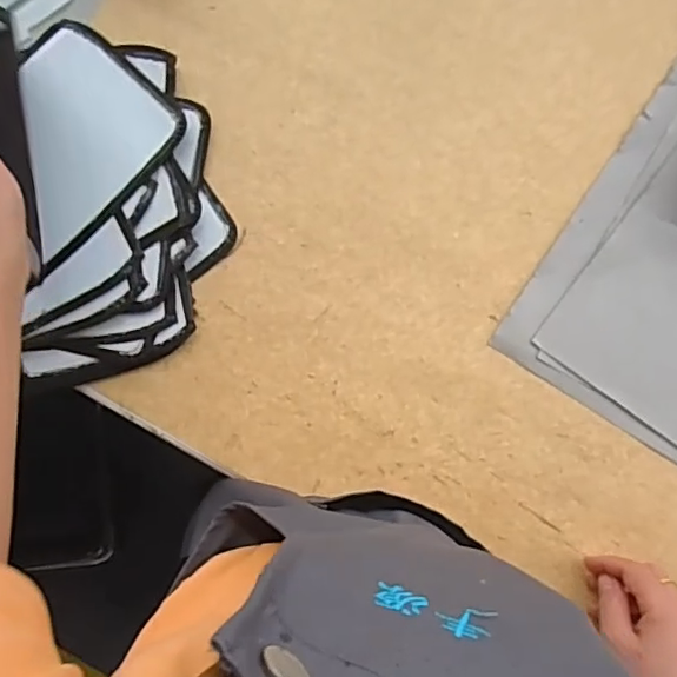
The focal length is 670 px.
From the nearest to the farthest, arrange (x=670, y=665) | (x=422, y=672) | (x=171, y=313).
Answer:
(x=422, y=672) → (x=670, y=665) → (x=171, y=313)

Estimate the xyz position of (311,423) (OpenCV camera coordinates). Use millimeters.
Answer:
(-22, 68, 527)

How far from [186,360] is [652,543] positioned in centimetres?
38.5

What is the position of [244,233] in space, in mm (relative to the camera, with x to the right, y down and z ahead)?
(-78, -84, 556)

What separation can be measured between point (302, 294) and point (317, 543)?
32.6cm

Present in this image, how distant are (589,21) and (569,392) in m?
0.30

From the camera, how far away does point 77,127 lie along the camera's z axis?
56.1cm

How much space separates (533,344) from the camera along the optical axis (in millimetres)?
530

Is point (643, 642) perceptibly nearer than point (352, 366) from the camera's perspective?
Yes

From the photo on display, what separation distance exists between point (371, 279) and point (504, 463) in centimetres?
17.9

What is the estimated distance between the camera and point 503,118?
56.5 centimetres

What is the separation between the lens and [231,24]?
58.6 centimetres

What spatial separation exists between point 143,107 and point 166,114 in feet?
0.07

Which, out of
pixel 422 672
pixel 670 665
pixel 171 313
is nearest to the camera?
pixel 422 672

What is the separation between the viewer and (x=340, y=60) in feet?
1.90

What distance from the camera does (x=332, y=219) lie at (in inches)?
21.95

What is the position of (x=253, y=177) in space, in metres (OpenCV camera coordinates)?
(-0.071, -0.130, 0.562)

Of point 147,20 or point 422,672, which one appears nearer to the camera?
point 422,672

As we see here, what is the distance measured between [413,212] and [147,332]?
234mm

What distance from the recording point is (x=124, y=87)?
557 mm

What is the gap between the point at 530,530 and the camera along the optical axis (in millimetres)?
504

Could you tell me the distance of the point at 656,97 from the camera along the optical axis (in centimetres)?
55.7

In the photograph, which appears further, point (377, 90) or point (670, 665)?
point (377, 90)
